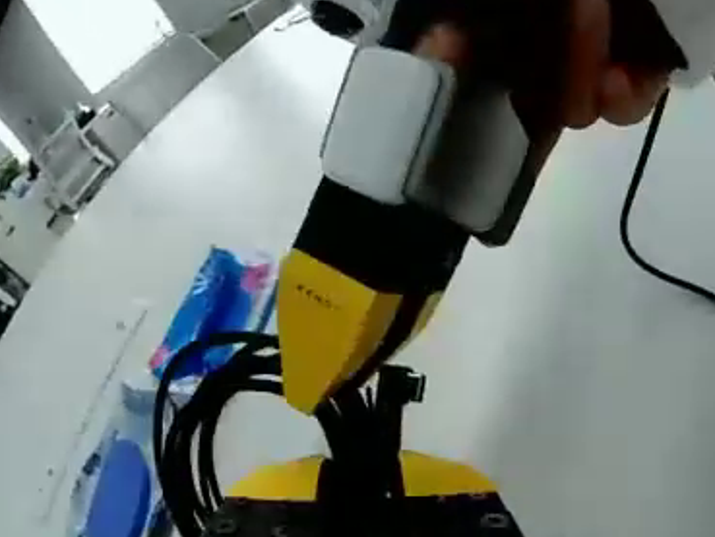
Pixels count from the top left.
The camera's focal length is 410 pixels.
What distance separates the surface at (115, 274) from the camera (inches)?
About 19.9 inches.
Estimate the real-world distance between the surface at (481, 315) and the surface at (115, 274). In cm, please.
About 49.3 centimeters.
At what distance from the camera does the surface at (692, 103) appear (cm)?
Somewhere near 25.9 centimeters.
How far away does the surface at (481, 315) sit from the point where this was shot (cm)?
That's 24.1 centimeters.
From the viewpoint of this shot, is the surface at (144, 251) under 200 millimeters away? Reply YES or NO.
NO
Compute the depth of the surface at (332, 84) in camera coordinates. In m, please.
0.582 meters from the camera.
